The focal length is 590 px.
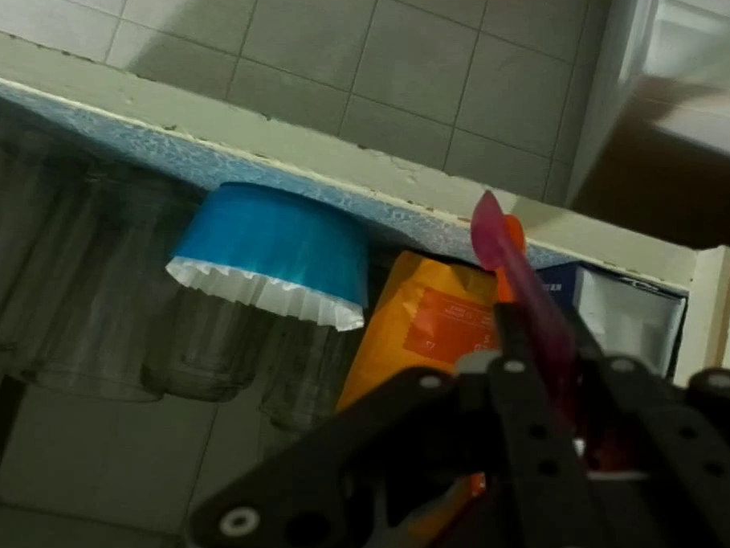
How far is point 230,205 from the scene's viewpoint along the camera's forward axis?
1.085ft

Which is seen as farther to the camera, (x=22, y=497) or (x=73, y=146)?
(x=22, y=497)

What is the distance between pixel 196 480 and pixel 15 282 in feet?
0.85

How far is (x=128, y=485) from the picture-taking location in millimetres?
553

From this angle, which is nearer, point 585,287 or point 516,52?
point 585,287

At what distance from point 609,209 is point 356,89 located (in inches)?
10.59

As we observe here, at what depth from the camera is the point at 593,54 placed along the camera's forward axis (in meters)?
0.61

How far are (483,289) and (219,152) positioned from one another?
0.19 m

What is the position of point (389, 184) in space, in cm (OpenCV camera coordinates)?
(1.2, -4.3, 28.4)

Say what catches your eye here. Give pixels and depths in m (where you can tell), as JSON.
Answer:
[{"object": "blue ruffled cup", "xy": [268, 245], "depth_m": 0.316}, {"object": "orange utensil", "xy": [515, 233]}, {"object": "pink spoon", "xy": [535, 301], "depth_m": 0.157}]

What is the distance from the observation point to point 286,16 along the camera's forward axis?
585 mm

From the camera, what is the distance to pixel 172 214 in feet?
1.26

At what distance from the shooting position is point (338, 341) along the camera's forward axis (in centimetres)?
50.2

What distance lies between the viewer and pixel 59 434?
552 millimetres

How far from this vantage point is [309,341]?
0.51 m

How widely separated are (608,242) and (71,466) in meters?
0.50

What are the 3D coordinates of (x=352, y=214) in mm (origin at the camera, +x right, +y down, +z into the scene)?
(-6, -34, 339)
